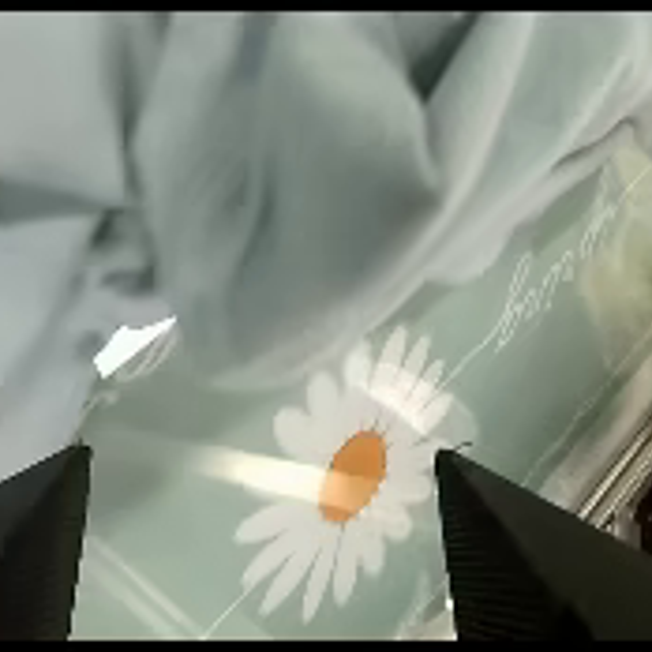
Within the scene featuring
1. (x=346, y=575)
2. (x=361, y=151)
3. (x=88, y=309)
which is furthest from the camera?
(x=346, y=575)

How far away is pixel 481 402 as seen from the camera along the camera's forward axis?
15.86 inches

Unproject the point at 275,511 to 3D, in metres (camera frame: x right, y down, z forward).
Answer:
(-0.018, 0.066, 0.319)

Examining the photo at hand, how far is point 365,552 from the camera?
0.37 meters

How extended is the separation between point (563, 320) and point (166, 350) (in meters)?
0.24

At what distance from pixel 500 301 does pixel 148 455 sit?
182 mm

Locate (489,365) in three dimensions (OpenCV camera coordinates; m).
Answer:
(0.071, 0.017, 0.397)

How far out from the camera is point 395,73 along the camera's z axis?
29.0 cm

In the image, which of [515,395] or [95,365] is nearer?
[95,365]

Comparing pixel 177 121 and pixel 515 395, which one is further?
pixel 515 395

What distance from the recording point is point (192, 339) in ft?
0.86

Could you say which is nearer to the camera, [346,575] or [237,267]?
[237,267]

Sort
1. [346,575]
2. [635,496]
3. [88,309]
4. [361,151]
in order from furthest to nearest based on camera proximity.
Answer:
1. [635,496]
2. [346,575]
3. [361,151]
4. [88,309]

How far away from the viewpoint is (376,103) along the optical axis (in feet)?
0.94

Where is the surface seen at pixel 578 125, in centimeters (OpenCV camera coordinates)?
(10.6, -8.4, 38.5)

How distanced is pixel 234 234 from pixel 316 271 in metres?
0.04

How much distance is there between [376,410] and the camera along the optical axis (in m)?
0.34

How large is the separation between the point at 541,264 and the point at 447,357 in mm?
68

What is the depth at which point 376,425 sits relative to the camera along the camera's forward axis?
34.8 cm

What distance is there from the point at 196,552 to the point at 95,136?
14.4 centimetres

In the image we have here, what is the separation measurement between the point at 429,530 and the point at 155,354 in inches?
7.73

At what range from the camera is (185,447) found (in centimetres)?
27.5

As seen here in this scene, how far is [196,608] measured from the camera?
303mm
